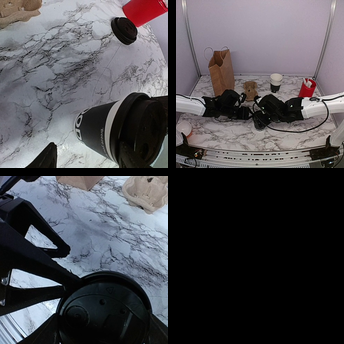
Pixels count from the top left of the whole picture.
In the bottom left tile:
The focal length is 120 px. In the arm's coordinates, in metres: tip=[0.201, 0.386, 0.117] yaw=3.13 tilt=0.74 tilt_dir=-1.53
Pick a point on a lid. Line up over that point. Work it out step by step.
Lid: at (103, 312)
Spot straight below the gripper: (102, 320)
Error right in the picture ≈ 0.002 m
Error up in the picture ≈ 0.009 m
Picture right, in the arm's axes = (cos(yaw), sin(yaw)) = (cos(3.13), sin(3.13)) = (-1.000, 0.012)
Picture up, in the arm's axes = (-sin(yaw), cos(yaw)) = (-0.012, -1.000)
Move = error right · picture right + error up · picture up = 0.002 · (-1.000, 0.012) + 0.009 · (-0.012, -1.000) = (-0.002, -0.009) m
Goal = tip + move = (0.201, 0.386) + (-0.002, -0.009) = (0.199, 0.377) m
Length of the move = √((-0.002)² + (-0.009)²) = 0.009 m
Lined up to begin with (within 0.02 m)? 0.009 < 0.02, so yes
